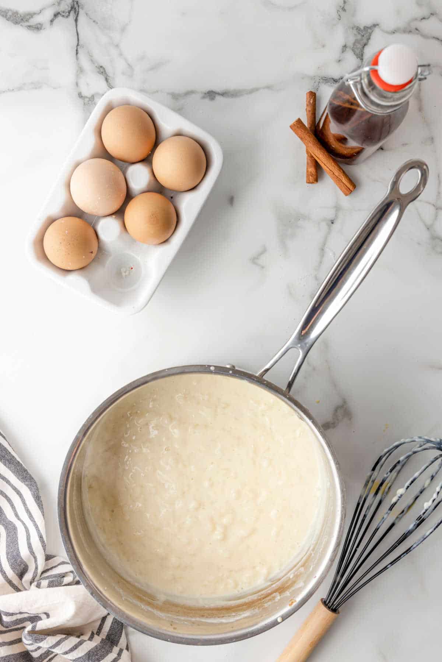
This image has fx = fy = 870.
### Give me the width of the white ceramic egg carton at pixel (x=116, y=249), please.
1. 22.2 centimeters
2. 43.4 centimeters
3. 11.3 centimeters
3. 11.3 centimeters

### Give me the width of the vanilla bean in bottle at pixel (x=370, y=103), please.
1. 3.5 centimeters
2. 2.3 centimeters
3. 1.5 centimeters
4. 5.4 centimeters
4. 5.4 centimeters

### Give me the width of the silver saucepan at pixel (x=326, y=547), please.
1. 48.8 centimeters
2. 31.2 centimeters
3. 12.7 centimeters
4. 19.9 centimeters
4. 19.9 centimeters

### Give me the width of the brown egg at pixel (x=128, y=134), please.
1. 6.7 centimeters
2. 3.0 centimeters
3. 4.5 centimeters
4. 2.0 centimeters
3. 4.5 centimeters

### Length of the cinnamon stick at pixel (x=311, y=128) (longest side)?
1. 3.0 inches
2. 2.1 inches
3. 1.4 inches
1. 3.0 inches

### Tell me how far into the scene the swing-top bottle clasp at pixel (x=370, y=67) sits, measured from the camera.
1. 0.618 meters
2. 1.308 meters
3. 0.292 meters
1. 0.618 meters

